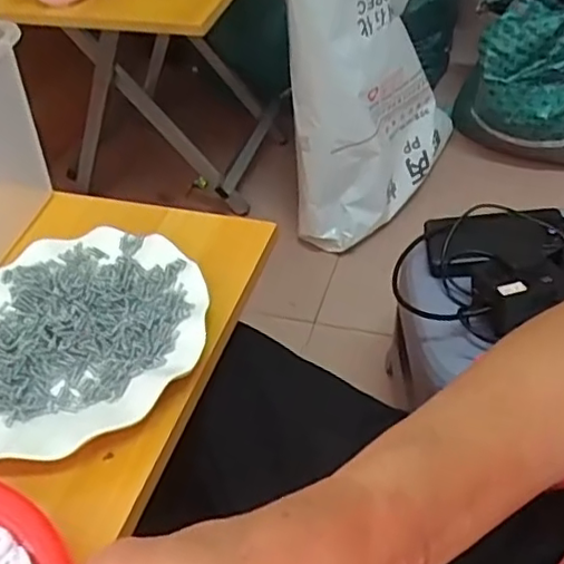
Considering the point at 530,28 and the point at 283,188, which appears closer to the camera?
the point at 530,28

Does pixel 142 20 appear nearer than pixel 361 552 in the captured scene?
No

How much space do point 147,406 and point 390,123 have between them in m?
0.75

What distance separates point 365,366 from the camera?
99.5 cm

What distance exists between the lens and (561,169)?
1134mm

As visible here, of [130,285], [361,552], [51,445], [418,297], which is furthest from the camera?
[418,297]

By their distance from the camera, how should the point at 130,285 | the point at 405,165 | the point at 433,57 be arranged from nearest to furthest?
1. the point at 130,285
2. the point at 405,165
3. the point at 433,57

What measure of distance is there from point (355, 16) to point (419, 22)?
1.188 ft

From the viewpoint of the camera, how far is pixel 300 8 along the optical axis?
34.48 inches

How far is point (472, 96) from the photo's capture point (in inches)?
46.69

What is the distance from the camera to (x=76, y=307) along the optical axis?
1.564 ft

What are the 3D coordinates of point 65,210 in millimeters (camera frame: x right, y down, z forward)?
(-178, -61, 575)

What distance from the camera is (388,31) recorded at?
3.099ft

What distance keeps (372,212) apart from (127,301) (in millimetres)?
686

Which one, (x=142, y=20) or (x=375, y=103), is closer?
(x=142, y=20)

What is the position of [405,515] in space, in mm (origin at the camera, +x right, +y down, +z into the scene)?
(41, 77, 221)

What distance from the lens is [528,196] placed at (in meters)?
1.19

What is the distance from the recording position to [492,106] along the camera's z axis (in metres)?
1.08

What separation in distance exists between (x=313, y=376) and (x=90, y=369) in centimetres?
15.7

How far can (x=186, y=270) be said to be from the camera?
480 mm

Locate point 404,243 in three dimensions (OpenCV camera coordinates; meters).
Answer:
(0.214, -0.067, 1.136)

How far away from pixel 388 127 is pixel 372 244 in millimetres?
207

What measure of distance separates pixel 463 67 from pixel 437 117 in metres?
0.26
